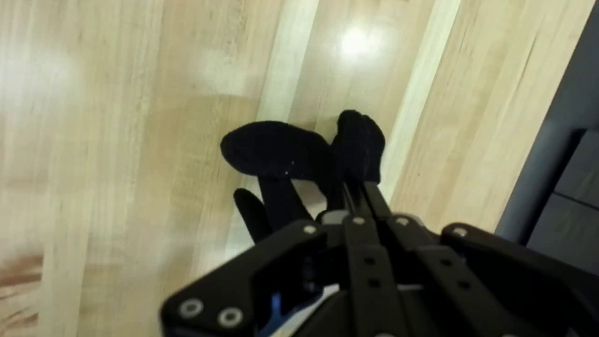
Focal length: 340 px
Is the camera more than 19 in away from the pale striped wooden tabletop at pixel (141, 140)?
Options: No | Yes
No

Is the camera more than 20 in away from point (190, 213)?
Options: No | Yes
No

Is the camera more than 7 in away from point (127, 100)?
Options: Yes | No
Yes

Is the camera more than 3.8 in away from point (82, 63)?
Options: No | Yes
Yes

